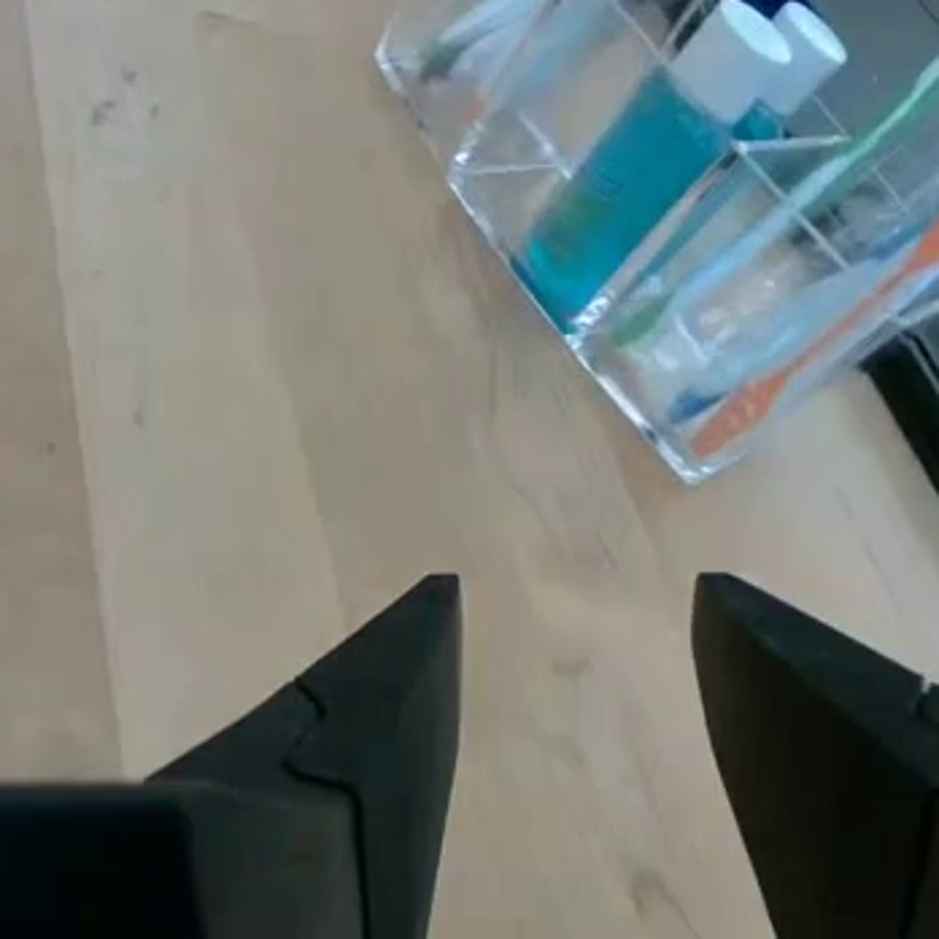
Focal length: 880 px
Distance from the claw tips to the white cap seen at (724, 66) is estimated at 162 millimeters.
